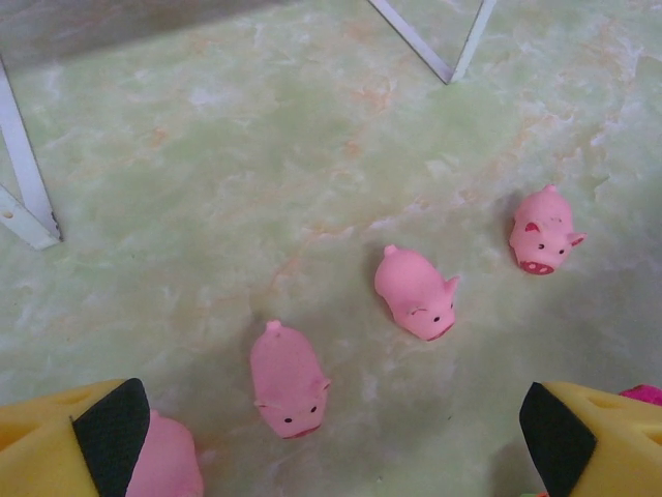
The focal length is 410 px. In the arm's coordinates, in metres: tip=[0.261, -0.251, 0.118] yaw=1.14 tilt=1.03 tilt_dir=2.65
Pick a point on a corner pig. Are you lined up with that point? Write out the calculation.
Corner pig: pixel (543, 238)
Spot straight below the gripper: (315, 420)
Gap right in the image ≈ 0.118 m
Gap up in the image ≈ 0.091 m
Image right, in the arm's axes = (cos(yaw), sin(yaw)) = (cos(1.14), sin(1.14)) = (0.418, 0.909)
Image up, in the arm's axes = (-sin(yaw), cos(yaw)) = (-0.909, 0.418)
Move = gap right × image right + gap up × image up = 0.118 × (0.418, 0.909) + 0.091 × (-0.909, 0.418) = (-0.033, 0.145) m
New position = tip + move = (0.261, -0.251) + (-0.033, 0.145) = (0.228, -0.106) m
Length of the move = √((-0.033)² + 0.145²) = 0.149 m
Lined up (within 0.02 m)? 0.149 ≥ 0.02, so no
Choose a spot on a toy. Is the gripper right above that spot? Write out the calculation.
Toy: pixel (417, 294)
Spot straight below the gripper: (315, 420)
Gap right in the image ≈ 0.046 m
Gap up in the image ≈ 0.055 m
Image right, in the arm's axes = (cos(yaw), sin(yaw)) = (cos(1.14), sin(1.14)) = (0.418, 0.909)
Image up, in the arm's axes = (-sin(yaw), cos(yaw)) = (-0.909, 0.418)
Move = gap right × image right + gap up × image up = 0.046 × (0.418, 0.909) + 0.055 × (-0.909, 0.418) = (-0.031, 0.065) m
New position = tip + move = (0.261, -0.251) + (-0.031, 0.065) = (0.230, -0.186) m
Length of the move = √((-0.031)² + 0.065²) = 0.072 m
Lined up (within 0.02 m)? 0.072 ≥ 0.02, so no
